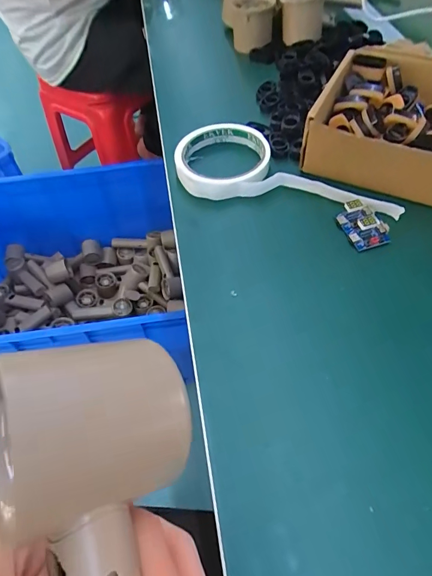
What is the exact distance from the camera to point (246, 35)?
0.51 m

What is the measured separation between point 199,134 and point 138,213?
2.252 ft

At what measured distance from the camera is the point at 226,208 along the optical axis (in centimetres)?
36.5

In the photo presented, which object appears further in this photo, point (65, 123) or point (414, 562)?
point (65, 123)

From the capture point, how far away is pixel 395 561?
0.656ft

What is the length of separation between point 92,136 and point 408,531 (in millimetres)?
1202

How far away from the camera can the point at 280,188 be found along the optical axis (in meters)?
0.36

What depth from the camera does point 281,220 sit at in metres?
0.35

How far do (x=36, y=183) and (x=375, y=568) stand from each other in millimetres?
1018

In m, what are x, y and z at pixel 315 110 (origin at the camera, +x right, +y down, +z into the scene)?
(0.087, -0.155, 0.339)

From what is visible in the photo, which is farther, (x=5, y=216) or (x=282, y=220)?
(x=5, y=216)

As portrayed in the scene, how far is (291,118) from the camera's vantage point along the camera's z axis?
0.40 m

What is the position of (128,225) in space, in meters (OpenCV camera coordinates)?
(-0.244, -0.176, 1.083)

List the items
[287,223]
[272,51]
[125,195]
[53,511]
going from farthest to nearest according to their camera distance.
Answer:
1. [125,195]
2. [272,51]
3. [287,223]
4. [53,511]

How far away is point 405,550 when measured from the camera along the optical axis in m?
0.20

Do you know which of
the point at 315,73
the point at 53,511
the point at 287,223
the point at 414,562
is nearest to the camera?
the point at 53,511

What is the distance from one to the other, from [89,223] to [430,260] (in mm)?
941

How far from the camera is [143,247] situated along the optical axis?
111.6cm

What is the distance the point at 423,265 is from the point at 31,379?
0.29 metres

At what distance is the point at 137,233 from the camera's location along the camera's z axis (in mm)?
1109

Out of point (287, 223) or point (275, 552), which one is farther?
point (287, 223)

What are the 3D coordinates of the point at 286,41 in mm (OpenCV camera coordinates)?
(93, -324, 511)

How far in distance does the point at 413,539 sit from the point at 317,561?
52 millimetres
